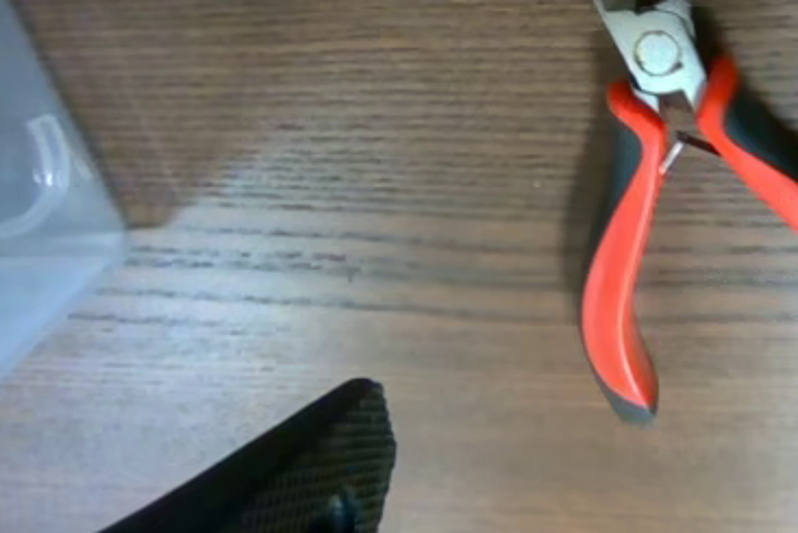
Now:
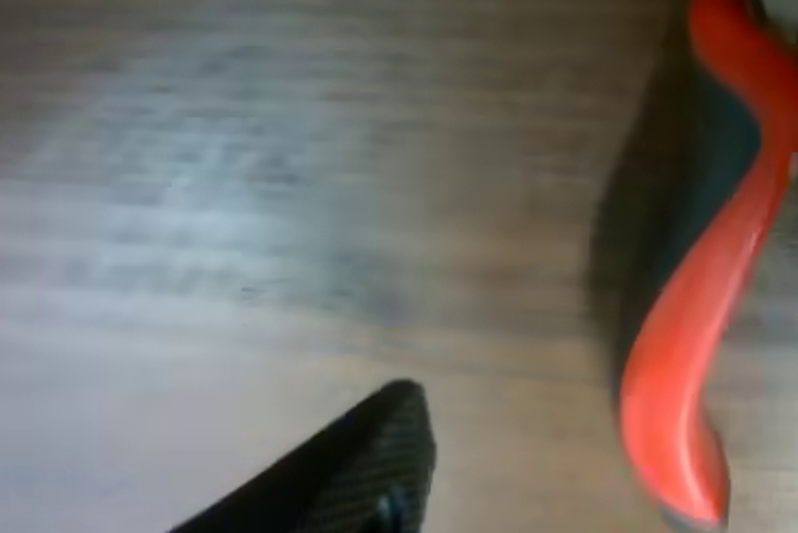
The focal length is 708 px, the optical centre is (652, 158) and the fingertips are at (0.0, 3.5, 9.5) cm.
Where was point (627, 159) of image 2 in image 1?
[581, 171]
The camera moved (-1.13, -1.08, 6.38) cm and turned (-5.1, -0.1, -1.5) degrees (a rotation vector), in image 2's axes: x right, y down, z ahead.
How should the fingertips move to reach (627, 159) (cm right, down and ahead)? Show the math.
Match in image 1: (581, 171)
Lens distortion: small
Corrected for the turn = (581, 171) rotated by (5.1, 0.1, 1.5) degrees = (583, 106)
Shift in y = 106 − 159 = -53 px
Pixels from centre = 106 − 158 = -52 px
Depth = (focal length × move down − pixels from centre × move ahead) / shift = (708 × (-1.08) − (-52) × 6.38) / (-53) = (-764.64 − (-331.76)) / (-53) = -432.88 / (-53) = 8.2 cm
Right of the camera = (x − centre x) × depth / focal length = (627 − 652) × 8.2 / 708 = -0.3 cm
Down from the camera = (y − centre y) × depth / focal length = (159 − 158) × 8.2 / 708 = 0.0 cm
From the fingertips = (right, down, depth) − fingertips = (-0.3, 0.0, 8.2) − (0.0, 3.5, 9.5) = (-0.3, -3.5, -1.3) cm
Between the fingers? no
